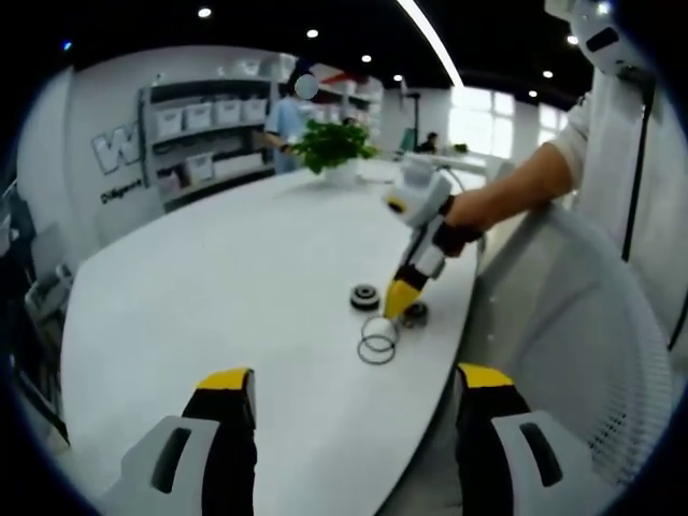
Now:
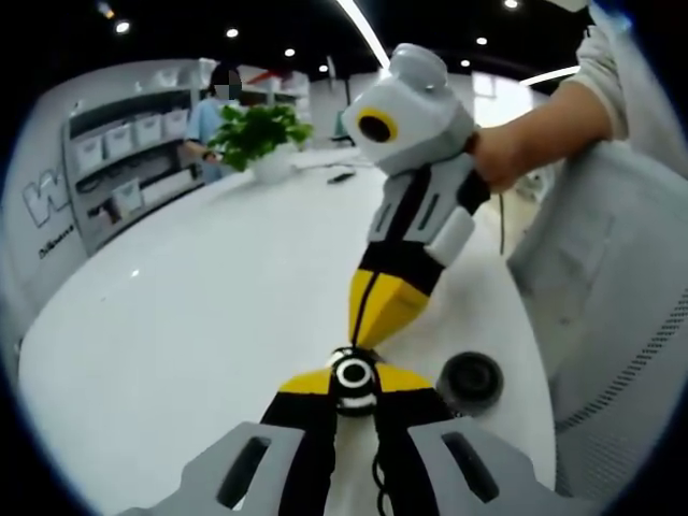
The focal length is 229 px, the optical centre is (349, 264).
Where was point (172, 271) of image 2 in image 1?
[266, 237]
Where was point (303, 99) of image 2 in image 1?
[376, 105]
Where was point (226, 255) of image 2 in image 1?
[306, 235]
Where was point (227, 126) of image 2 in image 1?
[309, 135]
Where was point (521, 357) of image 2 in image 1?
[452, 317]
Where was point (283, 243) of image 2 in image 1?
[344, 236]
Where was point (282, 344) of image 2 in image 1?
[336, 282]
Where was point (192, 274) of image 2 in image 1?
[283, 242]
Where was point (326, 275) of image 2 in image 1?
[366, 257]
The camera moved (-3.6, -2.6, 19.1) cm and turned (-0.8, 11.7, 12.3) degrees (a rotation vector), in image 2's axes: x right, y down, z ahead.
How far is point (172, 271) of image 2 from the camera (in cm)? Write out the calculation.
In image 1: (266, 237)
Lens distortion: too large to triangulate
Depth ≈ 27.4 cm
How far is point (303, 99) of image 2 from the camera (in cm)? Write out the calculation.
In image 1: (376, 105)
Lens distortion: too large to triangulate
Depth ≈ 365.7 cm
